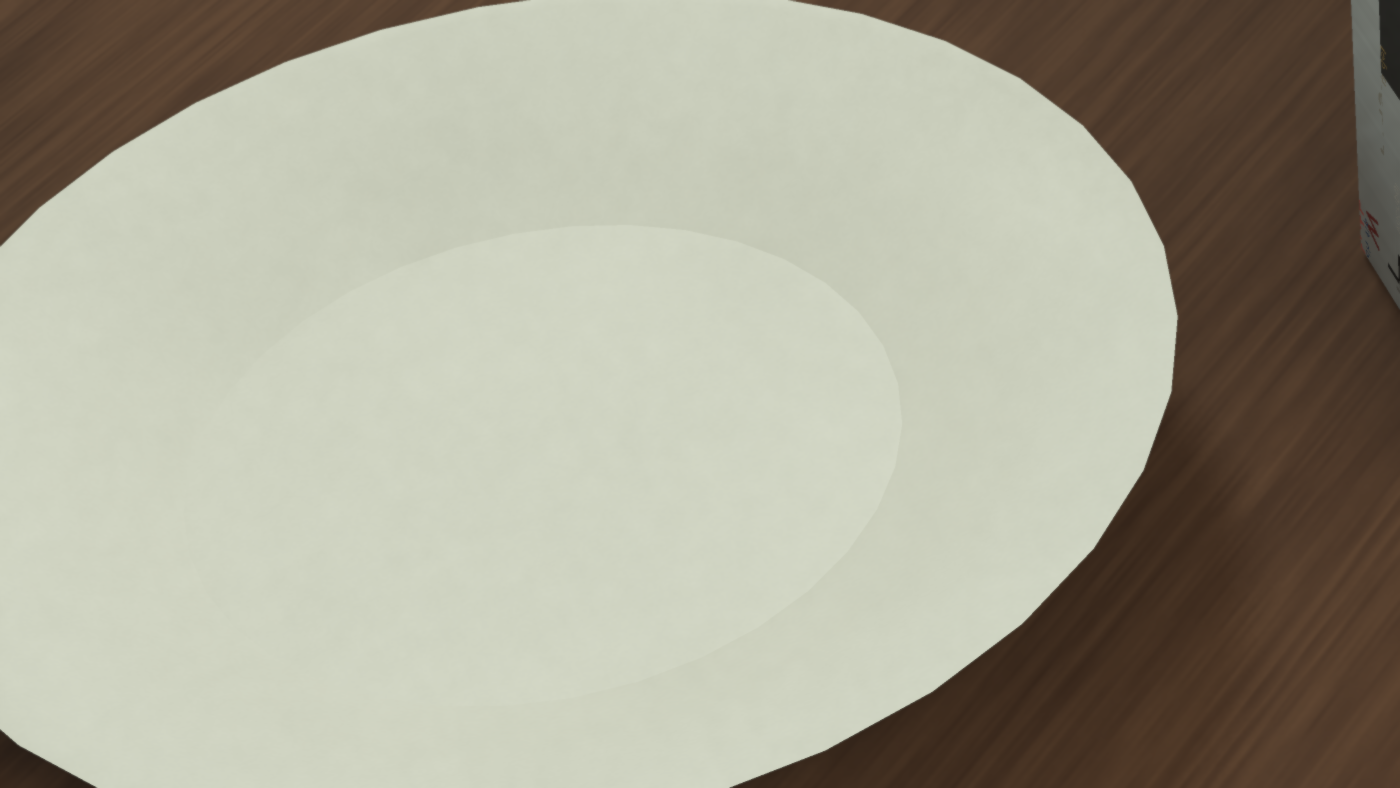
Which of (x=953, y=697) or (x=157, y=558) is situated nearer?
(x=953, y=697)

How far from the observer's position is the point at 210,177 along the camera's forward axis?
586 millimetres

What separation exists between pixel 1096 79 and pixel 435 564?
0.14 m

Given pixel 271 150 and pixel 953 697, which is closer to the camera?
pixel 953 697

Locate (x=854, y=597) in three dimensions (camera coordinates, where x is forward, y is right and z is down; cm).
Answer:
(50.4, 2.0, 2.7)

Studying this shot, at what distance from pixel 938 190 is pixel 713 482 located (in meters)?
0.06

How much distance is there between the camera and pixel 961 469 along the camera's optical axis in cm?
51.9

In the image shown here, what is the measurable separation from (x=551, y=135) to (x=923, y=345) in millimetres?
78

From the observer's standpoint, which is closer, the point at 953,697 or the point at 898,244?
the point at 953,697

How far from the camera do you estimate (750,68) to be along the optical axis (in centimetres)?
58.7

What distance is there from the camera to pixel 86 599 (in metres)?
0.52

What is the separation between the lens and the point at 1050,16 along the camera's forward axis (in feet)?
2.01

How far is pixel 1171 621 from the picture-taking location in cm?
50.4

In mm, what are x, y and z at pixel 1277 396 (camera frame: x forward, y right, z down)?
(535, 81, 0)

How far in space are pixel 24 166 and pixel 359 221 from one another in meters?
0.07

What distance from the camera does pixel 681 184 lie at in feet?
1.91

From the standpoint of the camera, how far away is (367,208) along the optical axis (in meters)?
0.58
